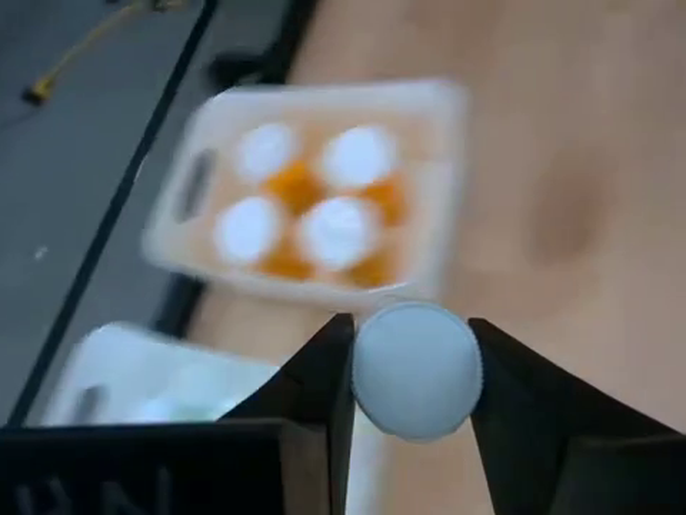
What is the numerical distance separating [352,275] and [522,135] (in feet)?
0.564

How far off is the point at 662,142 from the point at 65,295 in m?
1.945

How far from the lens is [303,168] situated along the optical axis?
0.329m

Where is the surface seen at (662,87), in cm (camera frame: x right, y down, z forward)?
(23.1, -12.3, 31.6)

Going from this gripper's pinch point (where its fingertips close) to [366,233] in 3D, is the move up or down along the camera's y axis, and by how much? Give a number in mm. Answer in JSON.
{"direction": "up", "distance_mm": 35}

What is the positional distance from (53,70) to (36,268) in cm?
121.6

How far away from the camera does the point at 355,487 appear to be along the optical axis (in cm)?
28.8

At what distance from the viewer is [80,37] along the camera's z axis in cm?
255.9

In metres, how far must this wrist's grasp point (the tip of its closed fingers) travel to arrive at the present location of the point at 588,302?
0.219

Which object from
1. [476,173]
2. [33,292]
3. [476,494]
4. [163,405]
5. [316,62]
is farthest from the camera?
[33,292]

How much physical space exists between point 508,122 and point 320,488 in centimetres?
34.5

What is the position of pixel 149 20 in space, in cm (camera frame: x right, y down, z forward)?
(-96.5, -118.6, 239.1)

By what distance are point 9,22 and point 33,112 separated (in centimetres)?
96.3

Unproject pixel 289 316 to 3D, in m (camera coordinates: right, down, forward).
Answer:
(-0.040, 0.045, 0.354)

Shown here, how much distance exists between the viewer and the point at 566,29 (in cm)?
36.7

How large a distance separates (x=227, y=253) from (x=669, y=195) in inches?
11.66

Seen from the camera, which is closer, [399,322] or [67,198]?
[399,322]

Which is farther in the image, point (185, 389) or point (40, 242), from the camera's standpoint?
point (40, 242)

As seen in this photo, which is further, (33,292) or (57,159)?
(57,159)

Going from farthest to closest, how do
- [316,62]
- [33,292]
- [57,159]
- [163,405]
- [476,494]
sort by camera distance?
[57,159] > [33,292] > [316,62] > [163,405] > [476,494]

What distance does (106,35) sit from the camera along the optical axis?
2.480m

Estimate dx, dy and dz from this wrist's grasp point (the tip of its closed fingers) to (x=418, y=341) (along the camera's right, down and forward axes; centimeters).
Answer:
(-0.3, -0.4, -1.8)

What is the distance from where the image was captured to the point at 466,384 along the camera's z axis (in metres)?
0.087

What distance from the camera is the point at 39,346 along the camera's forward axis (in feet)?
5.623

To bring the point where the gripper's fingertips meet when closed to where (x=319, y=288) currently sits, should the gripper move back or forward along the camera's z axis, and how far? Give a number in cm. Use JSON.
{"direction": "forward", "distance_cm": 19.4}

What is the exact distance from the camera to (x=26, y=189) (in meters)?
2.154

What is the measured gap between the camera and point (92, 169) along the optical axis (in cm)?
205.3
